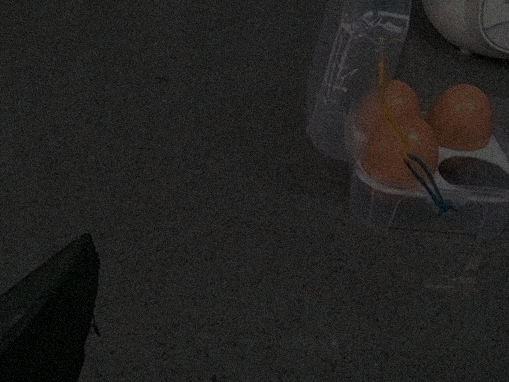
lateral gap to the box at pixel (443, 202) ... 9cm to the right.
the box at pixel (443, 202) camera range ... 27cm.
